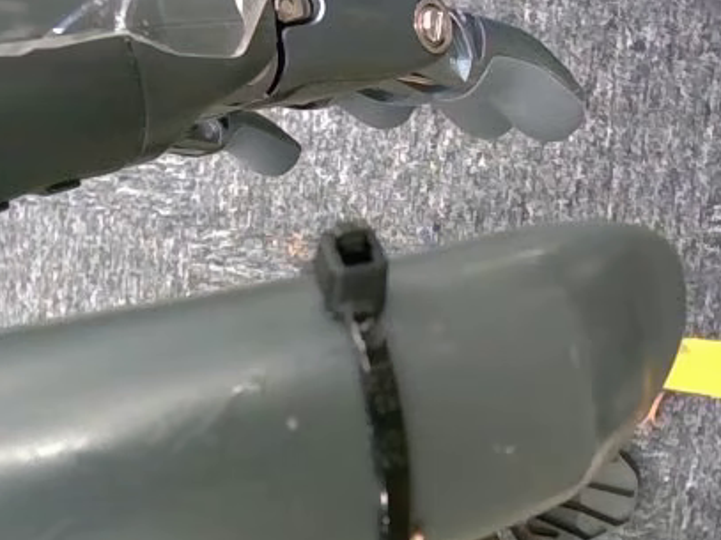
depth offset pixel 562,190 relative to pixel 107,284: -240 mm
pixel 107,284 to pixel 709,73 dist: 655 mm
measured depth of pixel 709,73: 588 mm
